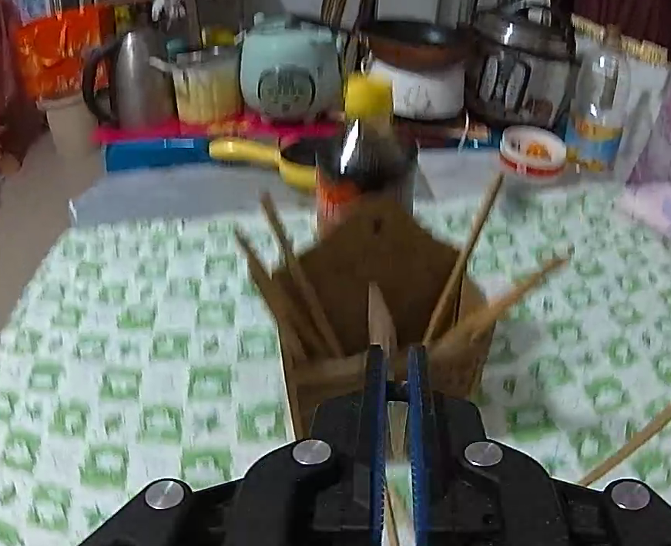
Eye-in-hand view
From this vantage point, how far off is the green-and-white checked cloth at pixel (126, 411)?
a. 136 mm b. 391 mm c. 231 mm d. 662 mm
b. 391 mm

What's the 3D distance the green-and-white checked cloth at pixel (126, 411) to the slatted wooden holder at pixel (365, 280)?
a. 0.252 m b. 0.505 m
a. 0.252 m

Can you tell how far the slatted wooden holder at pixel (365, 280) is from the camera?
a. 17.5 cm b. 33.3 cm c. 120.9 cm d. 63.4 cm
b. 33.3 cm

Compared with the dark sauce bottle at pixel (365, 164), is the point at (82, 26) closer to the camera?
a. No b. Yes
a. No

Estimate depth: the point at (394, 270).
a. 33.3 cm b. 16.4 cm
a. 33.3 cm

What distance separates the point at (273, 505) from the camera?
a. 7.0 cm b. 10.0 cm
a. 7.0 cm

